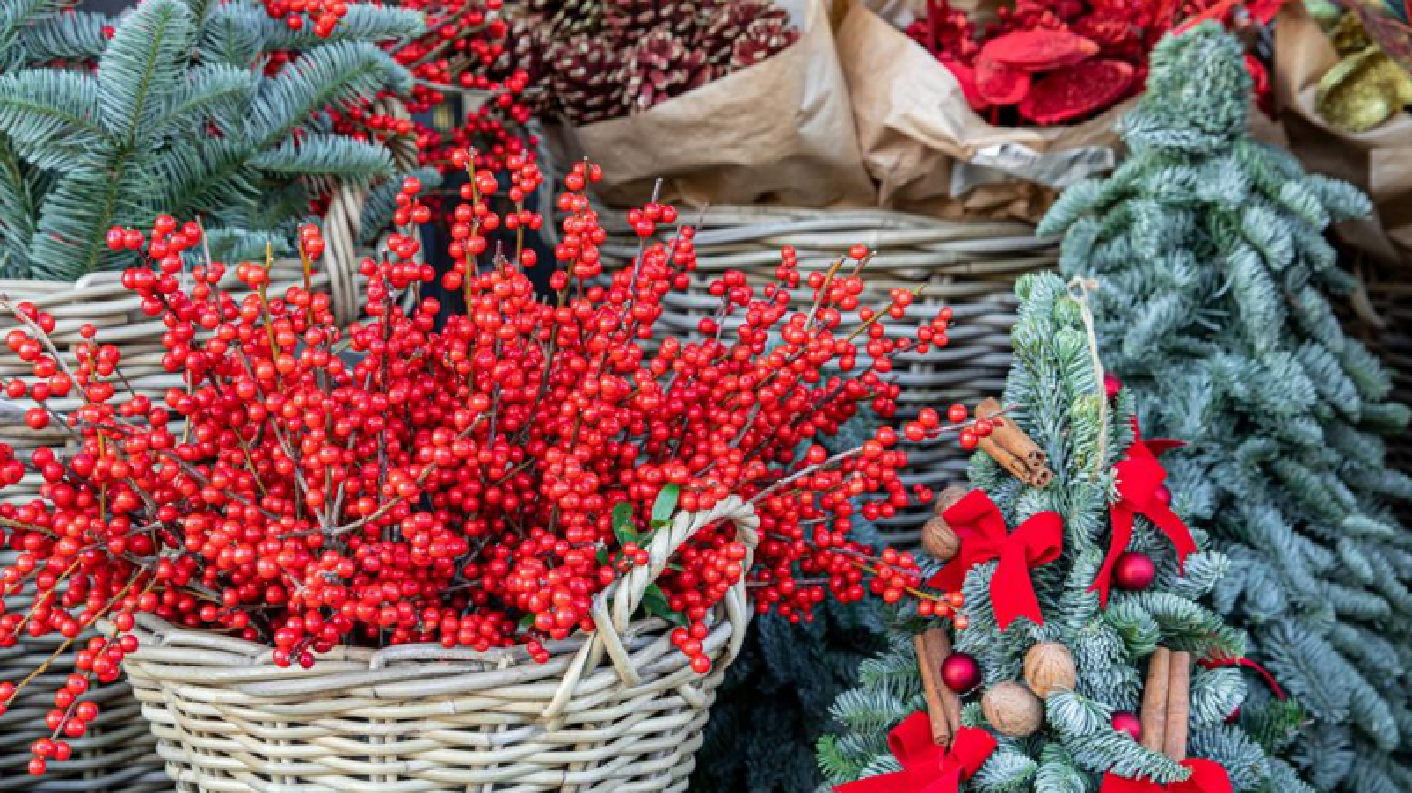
How far would I have to move to get from the red ribbon bow seen at x=1142, y=503 to the basket handle seen at x=635, y=589 in a straight line?

0.35 meters

How far would I have to move to get from the point at x=1135, y=526 to the red berry bouquet seen at x=436, y=449 in a straight line?

0.48 meters

How far would I have to move to get from the point at x=1161, y=271 to the point at x=1205, y=414 in a straight line?

0.11 meters

From this vantage point, how far off is the red berry bouquet?

1.24 meters

Could you figure out which of the red ribbon bow seen at x=1142, y=503 and the point at x=1161, y=271 is farther away?

the point at x=1161, y=271

